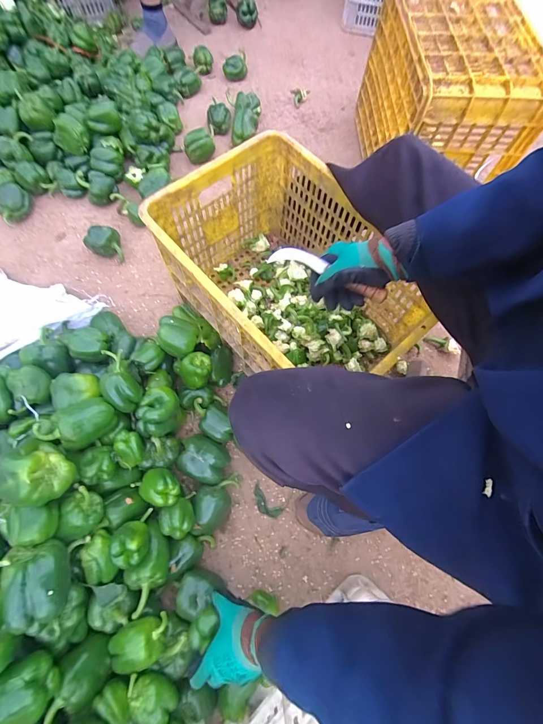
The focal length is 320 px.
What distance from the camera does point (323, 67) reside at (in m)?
1.21

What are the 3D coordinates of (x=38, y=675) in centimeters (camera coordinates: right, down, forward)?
(-30.5, 41.0, 41.7)

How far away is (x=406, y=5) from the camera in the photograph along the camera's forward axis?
0.74 m

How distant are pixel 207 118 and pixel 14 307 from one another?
815 millimetres

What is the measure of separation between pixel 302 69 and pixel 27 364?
137.3 centimetres

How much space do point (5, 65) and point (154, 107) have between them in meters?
0.46

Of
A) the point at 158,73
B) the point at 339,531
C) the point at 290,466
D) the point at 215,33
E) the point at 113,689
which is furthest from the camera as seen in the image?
the point at 215,33

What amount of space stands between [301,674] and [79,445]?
439 mm

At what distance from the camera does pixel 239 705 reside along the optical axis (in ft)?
1.71

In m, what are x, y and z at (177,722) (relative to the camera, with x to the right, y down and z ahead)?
(-0.138, 0.531, 0.469)

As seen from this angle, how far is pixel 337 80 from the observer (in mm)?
1191

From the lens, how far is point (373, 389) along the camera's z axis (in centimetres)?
38.0

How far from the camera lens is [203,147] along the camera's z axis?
3.067 feet

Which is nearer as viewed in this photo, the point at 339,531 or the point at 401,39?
the point at 339,531

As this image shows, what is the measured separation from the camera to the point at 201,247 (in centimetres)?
73.9

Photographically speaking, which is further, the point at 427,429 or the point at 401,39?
the point at 401,39

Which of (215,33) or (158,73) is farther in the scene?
(215,33)

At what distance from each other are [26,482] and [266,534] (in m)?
0.43

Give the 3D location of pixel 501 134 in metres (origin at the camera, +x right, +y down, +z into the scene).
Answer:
(0.512, -0.505, 0.709)

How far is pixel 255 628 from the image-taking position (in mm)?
406

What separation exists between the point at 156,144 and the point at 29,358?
0.67 m

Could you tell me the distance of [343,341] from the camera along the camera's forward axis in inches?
28.68

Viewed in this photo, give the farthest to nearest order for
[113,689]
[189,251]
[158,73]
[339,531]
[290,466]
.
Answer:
[158,73] > [189,251] > [339,531] > [113,689] > [290,466]
